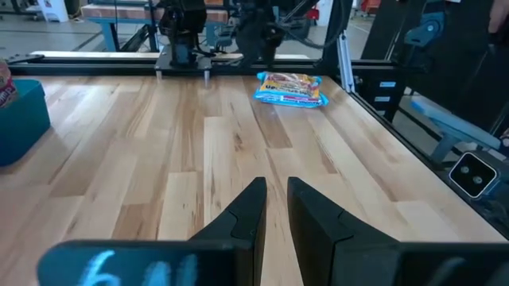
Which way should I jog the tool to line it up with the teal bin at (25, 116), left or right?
Left.
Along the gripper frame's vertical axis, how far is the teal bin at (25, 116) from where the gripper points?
Down: 0.024 m.
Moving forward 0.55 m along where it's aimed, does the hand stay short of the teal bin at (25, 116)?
No.
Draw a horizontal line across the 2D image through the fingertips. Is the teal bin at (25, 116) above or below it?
Above.
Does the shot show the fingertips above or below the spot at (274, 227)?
Above.
